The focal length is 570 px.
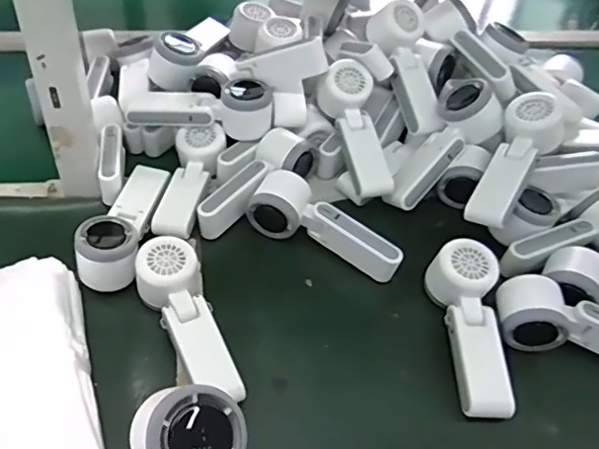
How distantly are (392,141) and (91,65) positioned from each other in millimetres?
407

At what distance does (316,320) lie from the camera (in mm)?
568

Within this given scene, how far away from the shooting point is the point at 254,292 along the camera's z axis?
0.576 metres

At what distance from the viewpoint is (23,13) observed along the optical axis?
0.458 meters

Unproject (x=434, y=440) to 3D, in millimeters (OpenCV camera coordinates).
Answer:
(112, 183, 491)

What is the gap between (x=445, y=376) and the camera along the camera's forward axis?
0.537 meters

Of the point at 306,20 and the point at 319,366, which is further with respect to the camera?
the point at 306,20

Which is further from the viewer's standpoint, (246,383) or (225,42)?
(225,42)

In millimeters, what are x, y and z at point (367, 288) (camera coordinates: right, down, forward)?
(69, 67, 602)

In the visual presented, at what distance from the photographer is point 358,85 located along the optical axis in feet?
2.193

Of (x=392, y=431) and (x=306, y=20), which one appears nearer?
(x=392, y=431)

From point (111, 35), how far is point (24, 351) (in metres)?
0.500

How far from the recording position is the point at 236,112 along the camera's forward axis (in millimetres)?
652

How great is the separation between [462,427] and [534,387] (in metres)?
0.090

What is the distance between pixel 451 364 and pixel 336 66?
1.150 ft

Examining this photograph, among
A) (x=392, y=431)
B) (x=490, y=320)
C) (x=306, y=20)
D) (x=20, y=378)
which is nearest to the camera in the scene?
(x=20, y=378)

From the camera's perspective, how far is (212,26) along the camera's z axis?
2.562ft

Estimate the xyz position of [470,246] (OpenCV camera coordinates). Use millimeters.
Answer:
(165, 22, 578)

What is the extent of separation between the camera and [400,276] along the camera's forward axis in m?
0.608

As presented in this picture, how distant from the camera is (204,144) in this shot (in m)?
0.644

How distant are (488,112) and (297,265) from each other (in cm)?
27.4

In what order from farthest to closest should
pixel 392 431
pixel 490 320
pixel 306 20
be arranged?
pixel 306 20 → pixel 490 320 → pixel 392 431

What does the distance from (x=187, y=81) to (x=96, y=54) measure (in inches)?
7.14
